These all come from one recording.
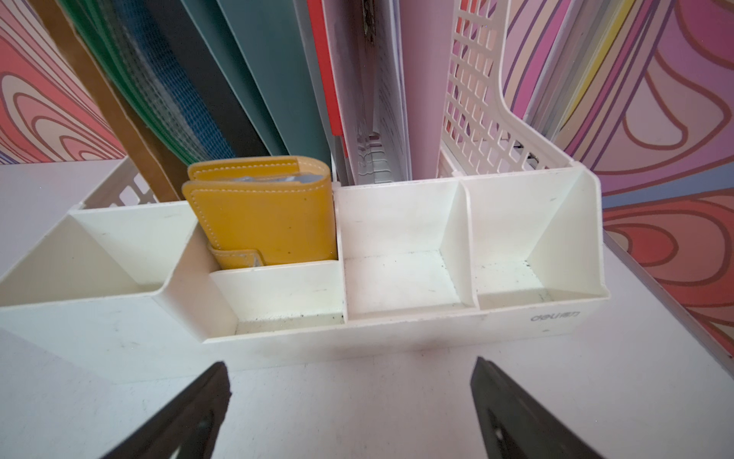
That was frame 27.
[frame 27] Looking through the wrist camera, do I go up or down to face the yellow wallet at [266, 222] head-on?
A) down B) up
B)
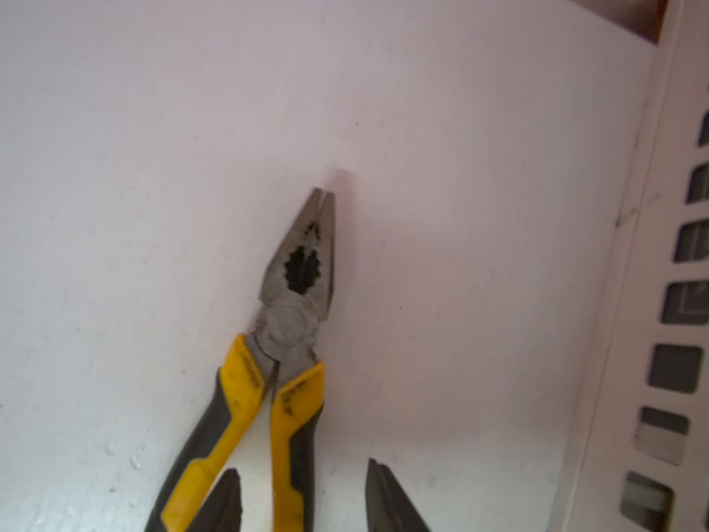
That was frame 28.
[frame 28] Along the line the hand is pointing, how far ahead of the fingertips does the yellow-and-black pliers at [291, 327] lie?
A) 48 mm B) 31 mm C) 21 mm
B)
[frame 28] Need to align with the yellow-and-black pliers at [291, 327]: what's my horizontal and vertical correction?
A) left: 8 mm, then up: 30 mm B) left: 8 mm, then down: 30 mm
A)
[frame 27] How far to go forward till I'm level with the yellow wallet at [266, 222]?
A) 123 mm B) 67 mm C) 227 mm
B)
